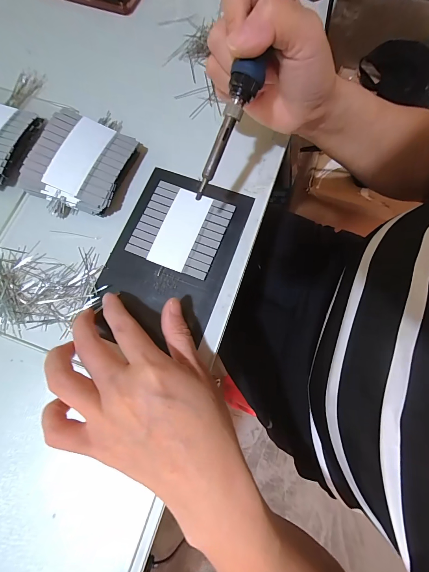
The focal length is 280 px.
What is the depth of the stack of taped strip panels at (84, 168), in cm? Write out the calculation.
Endpoints: (30, 150), (115, 189)
Real span ≈ 8.9 cm
Span in pixels = √((115 − 30)² + (189 − 150)²) = 94 px
Distance from the camera = focal length × real span / span in pixels = 280 × 8.9 / 94 = 26.5 cm
